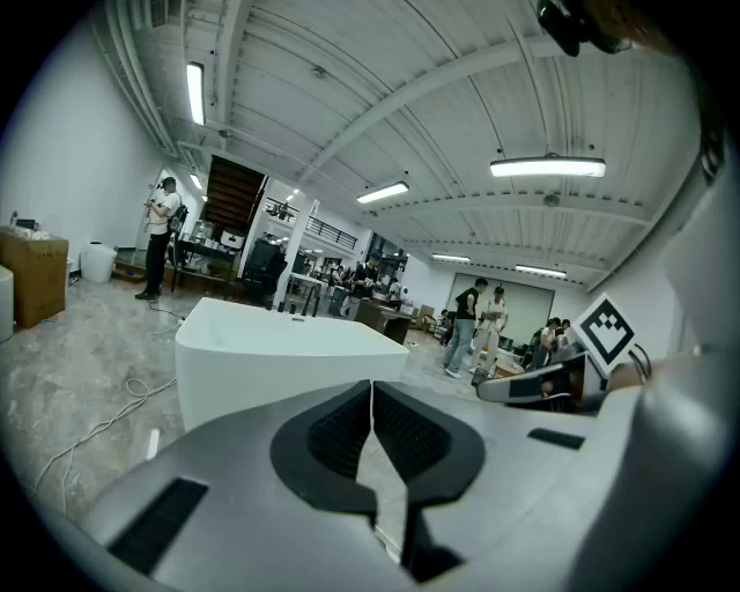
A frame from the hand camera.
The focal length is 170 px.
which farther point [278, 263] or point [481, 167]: point [278, 263]
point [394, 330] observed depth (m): 2.91
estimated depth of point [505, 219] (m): 2.64
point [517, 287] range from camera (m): 4.72
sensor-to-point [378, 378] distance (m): 1.20
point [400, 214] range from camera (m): 3.68
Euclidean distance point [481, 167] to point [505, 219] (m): 1.41
